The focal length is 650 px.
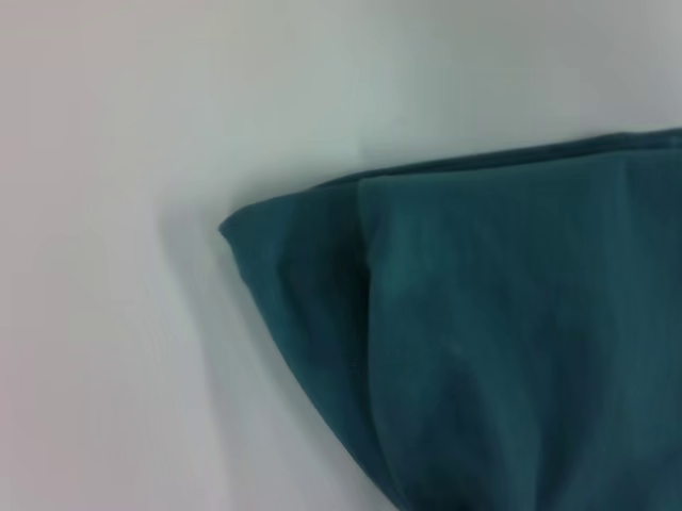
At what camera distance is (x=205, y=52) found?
25.5 cm

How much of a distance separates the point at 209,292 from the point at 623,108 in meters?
0.20

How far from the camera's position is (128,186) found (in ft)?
0.80

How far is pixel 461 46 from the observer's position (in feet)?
0.93

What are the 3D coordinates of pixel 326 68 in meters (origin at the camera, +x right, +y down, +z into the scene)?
(-0.003, -0.079, 0.266)

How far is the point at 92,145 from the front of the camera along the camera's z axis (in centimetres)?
24.2

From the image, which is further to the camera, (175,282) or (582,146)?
(582,146)

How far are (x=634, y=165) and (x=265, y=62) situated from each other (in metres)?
0.16

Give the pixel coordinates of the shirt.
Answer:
(501, 320)

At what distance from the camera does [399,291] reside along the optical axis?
0.25 meters

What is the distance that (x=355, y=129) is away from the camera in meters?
0.27

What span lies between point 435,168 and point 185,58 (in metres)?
0.11

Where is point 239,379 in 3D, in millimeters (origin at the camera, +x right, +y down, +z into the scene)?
(-36, 46, 248)

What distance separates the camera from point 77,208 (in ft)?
0.79

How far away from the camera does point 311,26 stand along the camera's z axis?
267 mm

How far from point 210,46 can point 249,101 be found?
0.03m
